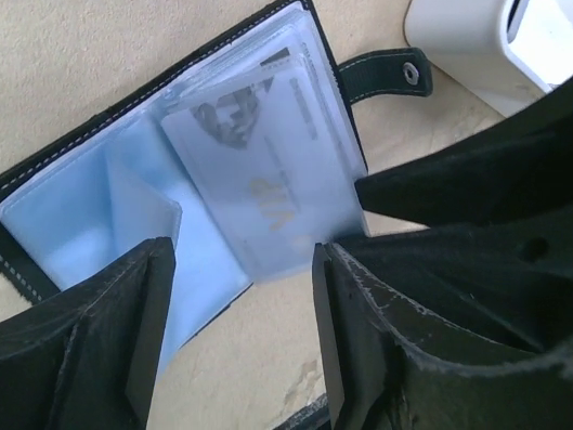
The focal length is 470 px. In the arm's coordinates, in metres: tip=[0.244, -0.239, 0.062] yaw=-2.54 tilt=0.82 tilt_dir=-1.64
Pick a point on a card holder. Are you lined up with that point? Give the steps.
Card holder: at (99, 194)
Going straight down, the gripper lands at: (185, 213)
Offset right in the image ≈ -0.033 m
Offset up in the image ≈ 0.013 m
Image right, in the arm's axes = (cos(yaw), sin(yaw)) = (cos(-2.54), sin(-2.54)) = (-0.824, -0.566)
Image up, in the arm's axes = (-sin(yaw), cos(yaw)) = (0.566, -0.824)
Move = offset right × image right + offset up × image up = -0.033 × (-0.824, -0.566) + 0.013 × (0.566, -0.824) = (0.035, 0.008) m
New position = tip + move = (0.244, -0.239) + (0.035, 0.008) = (0.279, -0.231) m
Length of the move = √(0.035² + 0.008²) = 0.036 m
Lined up (within 0.02 m)? 0.036 ≥ 0.02, so no
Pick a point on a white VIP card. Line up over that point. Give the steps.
White VIP card: at (248, 131)
Going straight down, the gripper lands at: (185, 213)
Offset right in the image ≈ 0.019 m
Offset up in the image ≈ 0.033 m
Image right, in the arm's axes = (cos(yaw), sin(yaw)) = (cos(-2.54), sin(-2.54)) = (-0.824, -0.566)
Image up, in the arm's axes = (-sin(yaw), cos(yaw)) = (0.566, -0.824)
Move = offset right × image right + offset up × image up = 0.019 × (-0.824, -0.566) + 0.033 × (0.566, -0.824) = (0.003, -0.038) m
New position = tip + move = (0.244, -0.239) + (0.003, -0.038) = (0.247, -0.277) m
Length of the move = √(0.003² + (-0.038)²) = 0.038 m
Already lined up (within 0.02 m)? 0.038 ≥ 0.02, so no
